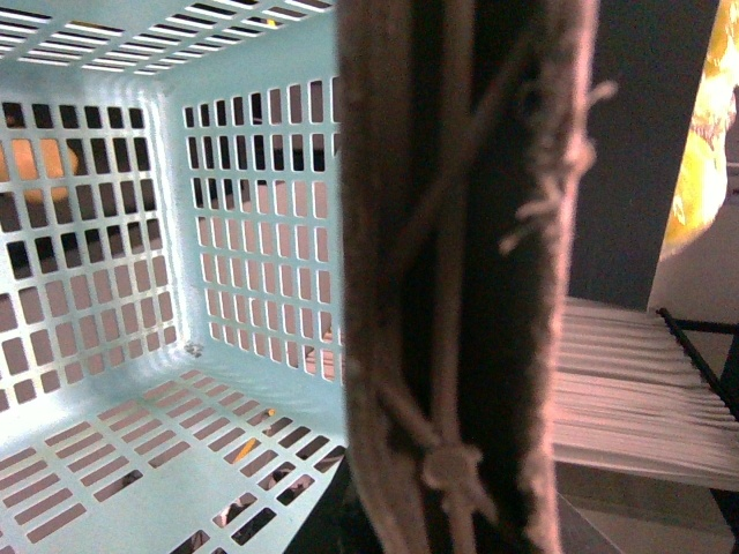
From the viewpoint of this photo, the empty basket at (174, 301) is 35.5 cm away.
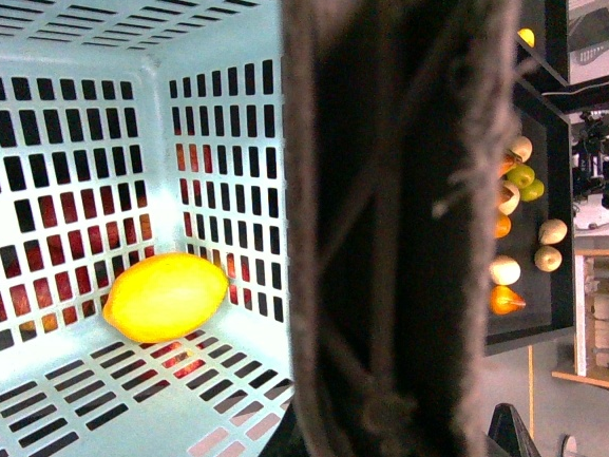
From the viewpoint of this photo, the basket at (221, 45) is 26.7 cm away.
